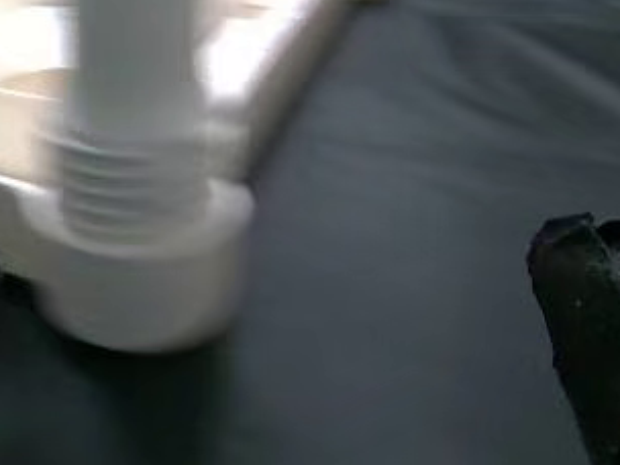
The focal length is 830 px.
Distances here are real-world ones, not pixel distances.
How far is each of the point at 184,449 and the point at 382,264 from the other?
0.097 m

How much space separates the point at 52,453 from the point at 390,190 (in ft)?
0.531

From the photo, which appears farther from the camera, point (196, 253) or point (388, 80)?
point (388, 80)

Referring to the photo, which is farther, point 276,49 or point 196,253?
point 276,49

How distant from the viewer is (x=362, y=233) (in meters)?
0.278

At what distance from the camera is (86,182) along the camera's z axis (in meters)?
0.193

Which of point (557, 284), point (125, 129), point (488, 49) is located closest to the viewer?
point (557, 284)

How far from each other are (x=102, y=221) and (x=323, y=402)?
70mm

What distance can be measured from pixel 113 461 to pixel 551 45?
1.117 feet

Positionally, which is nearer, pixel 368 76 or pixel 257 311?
pixel 257 311

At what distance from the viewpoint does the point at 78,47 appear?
18.2 cm

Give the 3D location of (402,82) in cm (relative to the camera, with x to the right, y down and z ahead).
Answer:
(4.3, -7.0, 39.1)

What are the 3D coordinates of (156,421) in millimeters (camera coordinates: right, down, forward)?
(-37, 45, 199)

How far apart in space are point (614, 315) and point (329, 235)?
0.191m

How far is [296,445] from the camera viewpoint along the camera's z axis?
198mm

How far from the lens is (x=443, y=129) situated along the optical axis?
13.90 inches

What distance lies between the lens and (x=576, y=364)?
0.096 meters

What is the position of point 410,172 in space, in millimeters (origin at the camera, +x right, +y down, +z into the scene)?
(37, -23, 318)

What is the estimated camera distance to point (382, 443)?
202 mm

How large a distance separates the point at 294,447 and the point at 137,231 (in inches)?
2.43

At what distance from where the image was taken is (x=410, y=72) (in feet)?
1.317

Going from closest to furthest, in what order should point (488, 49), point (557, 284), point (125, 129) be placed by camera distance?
point (557, 284) → point (125, 129) → point (488, 49)

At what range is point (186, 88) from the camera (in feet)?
0.610
